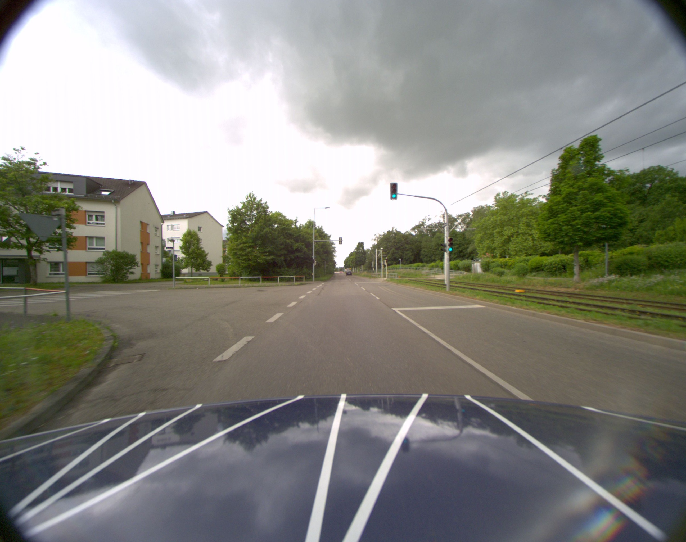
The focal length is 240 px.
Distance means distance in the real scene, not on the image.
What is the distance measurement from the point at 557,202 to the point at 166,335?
73.1ft

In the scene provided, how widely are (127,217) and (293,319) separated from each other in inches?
1229

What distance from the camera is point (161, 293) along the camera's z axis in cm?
1768

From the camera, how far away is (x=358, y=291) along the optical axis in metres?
17.6

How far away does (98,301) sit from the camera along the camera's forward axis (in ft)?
44.1

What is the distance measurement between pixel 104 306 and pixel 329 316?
37.9ft

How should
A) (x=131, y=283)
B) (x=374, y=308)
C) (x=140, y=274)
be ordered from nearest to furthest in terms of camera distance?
(x=374, y=308) < (x=131, y=283) < (x=140, y=274)

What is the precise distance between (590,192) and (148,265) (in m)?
45.9

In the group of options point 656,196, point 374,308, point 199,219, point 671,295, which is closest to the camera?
point 374,308

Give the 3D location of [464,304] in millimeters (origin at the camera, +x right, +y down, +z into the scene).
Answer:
(5335, 1363, 10723)

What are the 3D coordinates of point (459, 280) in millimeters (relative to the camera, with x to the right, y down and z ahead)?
(14720, 847, 30708)

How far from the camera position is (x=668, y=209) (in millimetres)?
49162

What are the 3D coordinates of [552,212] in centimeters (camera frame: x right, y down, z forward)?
(1418, -414, 1641)

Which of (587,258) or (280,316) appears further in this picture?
(587,258)

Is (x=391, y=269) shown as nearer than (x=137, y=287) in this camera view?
No

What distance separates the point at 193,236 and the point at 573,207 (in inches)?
1972

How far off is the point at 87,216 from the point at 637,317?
138 ft

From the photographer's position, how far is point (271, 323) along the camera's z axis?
7722mm

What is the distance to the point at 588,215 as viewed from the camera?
1471cm

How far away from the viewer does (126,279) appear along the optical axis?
25.8 m

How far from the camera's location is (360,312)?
9313mm

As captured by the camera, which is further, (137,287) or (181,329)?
(137,287)

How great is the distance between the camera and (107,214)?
85.6 ft
